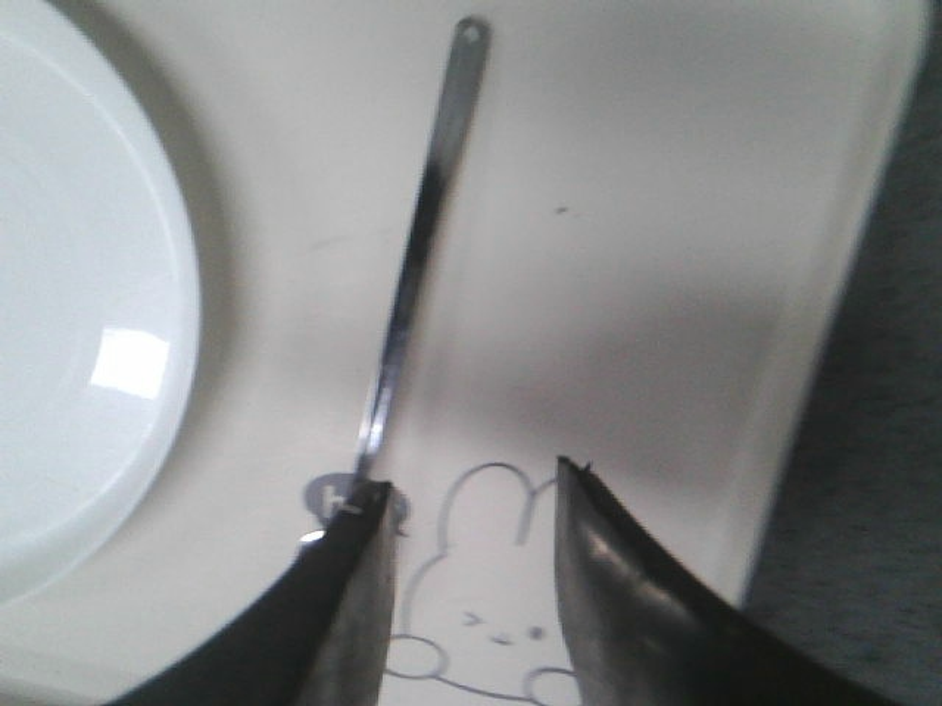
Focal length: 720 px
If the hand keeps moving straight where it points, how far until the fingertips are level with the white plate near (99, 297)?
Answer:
9.5 centimetres
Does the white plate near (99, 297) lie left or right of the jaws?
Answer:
left
